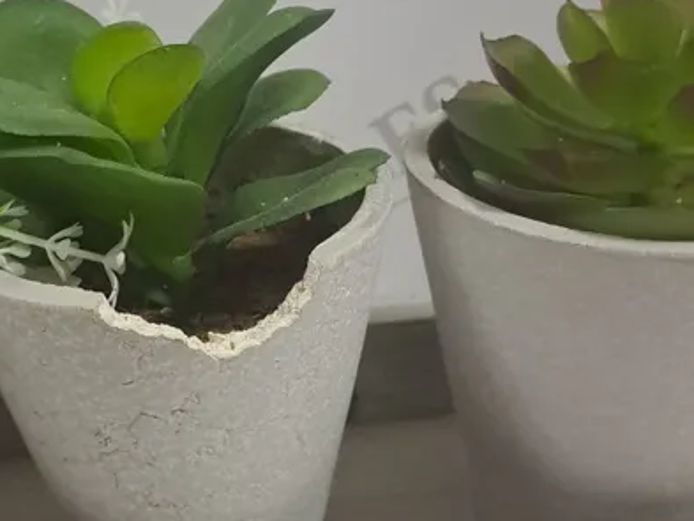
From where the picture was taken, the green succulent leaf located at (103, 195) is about 15.1 inches away.
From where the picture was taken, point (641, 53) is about 15.9 inches away.
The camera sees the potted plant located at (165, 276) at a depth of 16.2 inches.
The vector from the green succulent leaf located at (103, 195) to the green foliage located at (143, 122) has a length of 0.7 inches.
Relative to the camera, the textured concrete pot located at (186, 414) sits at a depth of 15.2 inches.
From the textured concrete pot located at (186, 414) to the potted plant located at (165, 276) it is 1.5 inches.
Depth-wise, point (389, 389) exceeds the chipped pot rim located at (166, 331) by 5.2 inches.
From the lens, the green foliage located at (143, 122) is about 15.4 inches away.
